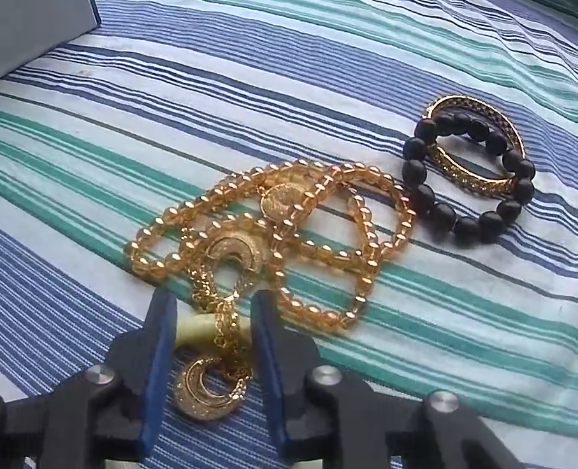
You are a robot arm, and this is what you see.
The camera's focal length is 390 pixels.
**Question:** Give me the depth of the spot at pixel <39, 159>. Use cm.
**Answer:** It's roughly 17.2cm from the lens.

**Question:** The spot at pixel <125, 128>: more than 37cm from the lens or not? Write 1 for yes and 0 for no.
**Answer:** 0

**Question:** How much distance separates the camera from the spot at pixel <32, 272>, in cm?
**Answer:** The depth is 14.3cm.

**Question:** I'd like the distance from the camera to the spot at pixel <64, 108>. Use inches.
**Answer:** Maybe 7.5in.

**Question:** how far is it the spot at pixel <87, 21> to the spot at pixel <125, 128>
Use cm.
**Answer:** That's roughly 11.7cm.

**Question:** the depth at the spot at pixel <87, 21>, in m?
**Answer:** 0.221m or so.

